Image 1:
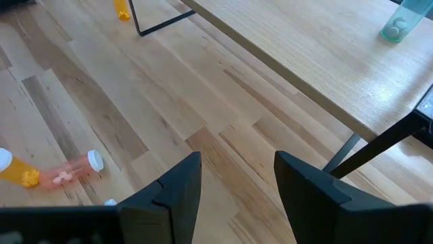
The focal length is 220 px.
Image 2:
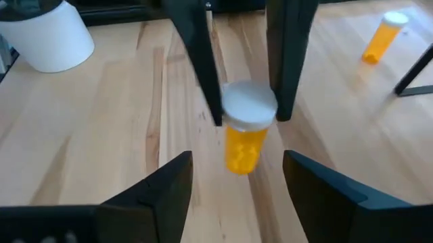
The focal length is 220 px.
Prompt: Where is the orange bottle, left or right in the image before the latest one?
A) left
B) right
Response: A) left

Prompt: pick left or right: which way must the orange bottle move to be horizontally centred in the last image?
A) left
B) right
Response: A) left

